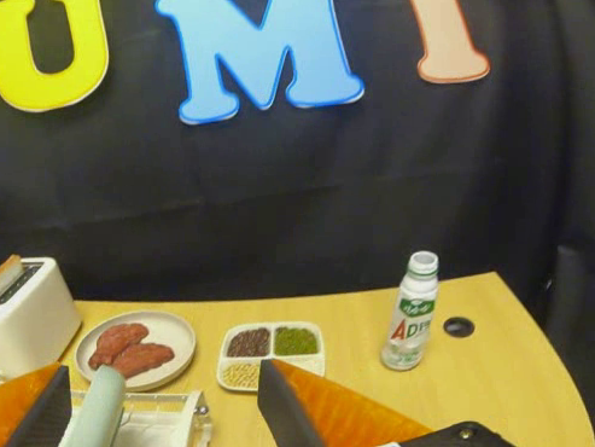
lens-to-pixel (27, 360) distance: 460 millimeters.
wooden table position in the image: (474, 389)
